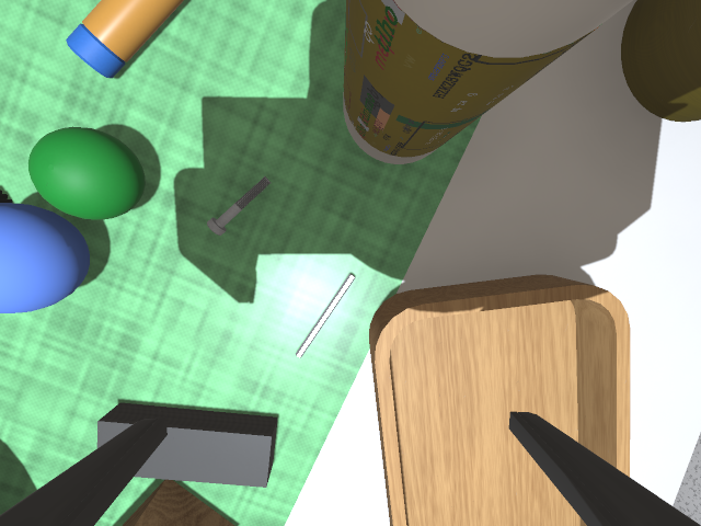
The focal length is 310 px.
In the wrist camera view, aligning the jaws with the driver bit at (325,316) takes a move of 0.3 inches to the left and 0.3 inches up.
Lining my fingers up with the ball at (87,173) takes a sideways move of 3.2 inches to the left.
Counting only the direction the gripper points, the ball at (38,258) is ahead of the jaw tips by 1.4 inches.
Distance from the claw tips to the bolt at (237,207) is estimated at 3.6 inches.
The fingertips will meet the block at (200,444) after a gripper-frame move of 2.4 inches to the left, 1.8 inches down and 2.1 inches forward.
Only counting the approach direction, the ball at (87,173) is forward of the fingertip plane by 1.4 inches.
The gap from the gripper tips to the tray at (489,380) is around 3.8 inches.
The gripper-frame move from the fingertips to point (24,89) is 5.0 inches to the left, 4.0 inches up and 2.6 inches forward.
